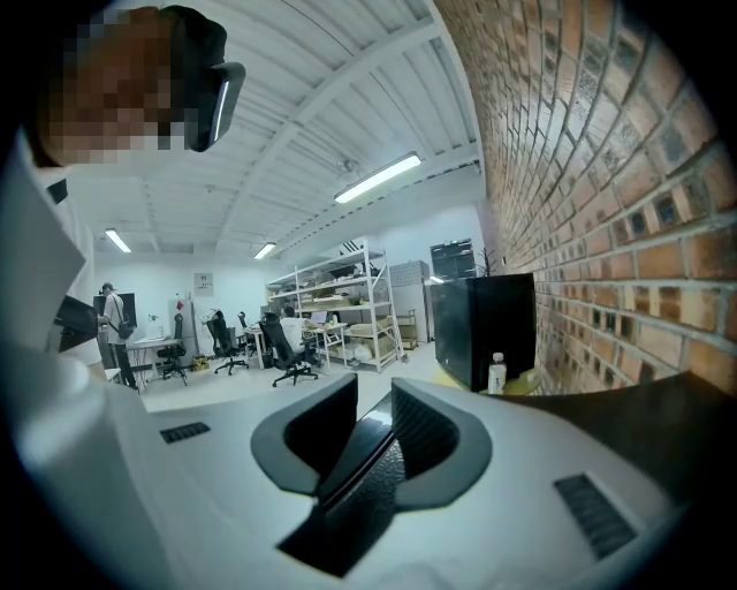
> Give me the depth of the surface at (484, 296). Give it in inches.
Approximately 24.4 inches.
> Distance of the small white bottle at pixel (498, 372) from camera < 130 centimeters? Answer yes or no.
Yes.
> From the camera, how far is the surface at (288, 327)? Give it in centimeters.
Approximately 238.7 centimeters.
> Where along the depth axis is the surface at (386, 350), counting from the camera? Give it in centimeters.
Approximately 274.5 centimeters.
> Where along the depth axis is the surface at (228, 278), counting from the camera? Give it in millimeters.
Approximately 3582 millimeters.
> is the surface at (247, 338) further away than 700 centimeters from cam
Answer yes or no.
No.
